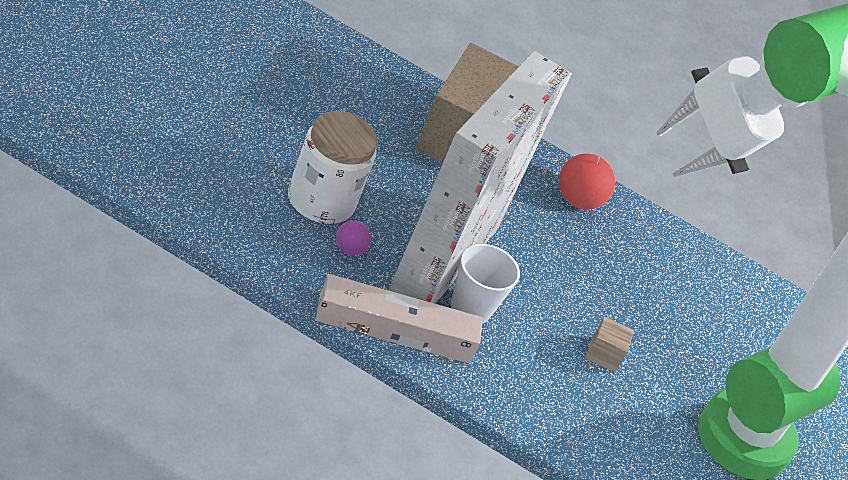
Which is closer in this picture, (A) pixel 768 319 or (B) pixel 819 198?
(A) pixel 768 319

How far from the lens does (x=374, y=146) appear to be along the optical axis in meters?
2.135

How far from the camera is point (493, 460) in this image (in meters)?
3.007

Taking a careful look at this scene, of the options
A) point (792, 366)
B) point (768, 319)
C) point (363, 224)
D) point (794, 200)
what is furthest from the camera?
point (794, 200)

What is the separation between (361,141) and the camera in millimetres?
2134

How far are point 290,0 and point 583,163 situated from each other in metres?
0.488

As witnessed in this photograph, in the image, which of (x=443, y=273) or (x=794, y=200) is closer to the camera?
(x=443, y=273)

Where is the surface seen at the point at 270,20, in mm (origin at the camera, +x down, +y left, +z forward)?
(-303, 212, 2432)

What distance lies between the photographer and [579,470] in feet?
6.698

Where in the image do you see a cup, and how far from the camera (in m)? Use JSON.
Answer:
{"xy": [484, 280], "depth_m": 2.169}

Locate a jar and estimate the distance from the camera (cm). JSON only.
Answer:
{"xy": [333, 167], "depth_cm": 211.8}

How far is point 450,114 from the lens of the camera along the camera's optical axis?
2281 millimetres

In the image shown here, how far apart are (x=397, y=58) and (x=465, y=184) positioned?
0.516 metres

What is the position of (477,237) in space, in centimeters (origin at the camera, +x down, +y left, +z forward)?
(-0.3, -6.5, 215.7)

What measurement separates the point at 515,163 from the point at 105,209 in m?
0.497

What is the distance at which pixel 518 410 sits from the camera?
2.077 m

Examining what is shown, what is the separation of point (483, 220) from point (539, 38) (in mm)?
1804

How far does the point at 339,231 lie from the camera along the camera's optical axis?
214.9 cm

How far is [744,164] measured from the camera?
2.033 metres
